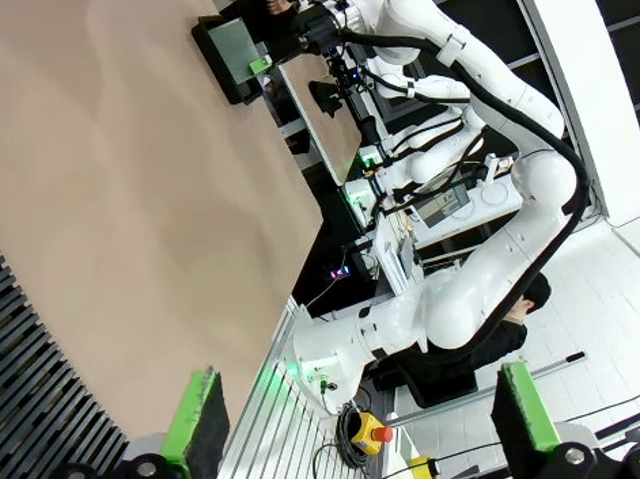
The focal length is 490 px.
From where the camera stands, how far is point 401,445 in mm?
1323

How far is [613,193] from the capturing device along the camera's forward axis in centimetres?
461.4

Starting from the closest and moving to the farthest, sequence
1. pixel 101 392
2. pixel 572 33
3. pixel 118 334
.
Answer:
pixel 101 392
pixel 118 334
pixel 572 33

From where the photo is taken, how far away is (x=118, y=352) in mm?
399

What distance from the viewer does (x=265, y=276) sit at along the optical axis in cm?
73.8

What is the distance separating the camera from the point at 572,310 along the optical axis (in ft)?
12.575

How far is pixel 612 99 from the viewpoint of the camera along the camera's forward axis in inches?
168.67

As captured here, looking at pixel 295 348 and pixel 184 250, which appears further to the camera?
pixel 295 348

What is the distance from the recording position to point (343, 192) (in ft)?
6.741

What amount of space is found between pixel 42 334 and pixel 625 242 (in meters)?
5.002

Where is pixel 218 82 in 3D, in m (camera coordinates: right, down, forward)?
(-0.191, -0.288, 0.864)

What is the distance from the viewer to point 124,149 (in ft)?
1.708

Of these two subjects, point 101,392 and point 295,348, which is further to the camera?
point 295,348

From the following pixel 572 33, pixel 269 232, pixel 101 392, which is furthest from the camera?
pixel 572 33

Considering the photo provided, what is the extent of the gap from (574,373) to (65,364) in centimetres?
362.6

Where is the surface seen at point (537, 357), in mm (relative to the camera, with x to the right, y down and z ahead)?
(1714, 947, 3573)

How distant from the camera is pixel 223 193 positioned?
720 mm

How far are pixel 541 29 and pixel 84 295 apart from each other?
4.948m

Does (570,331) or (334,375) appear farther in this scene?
(570,331)

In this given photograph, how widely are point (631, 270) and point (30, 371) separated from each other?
4605 millimetres

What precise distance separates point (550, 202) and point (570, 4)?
4314mm

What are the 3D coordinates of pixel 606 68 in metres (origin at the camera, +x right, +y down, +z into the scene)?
(2.871, -1.756, 4.189)

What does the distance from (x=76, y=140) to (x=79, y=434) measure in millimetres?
287
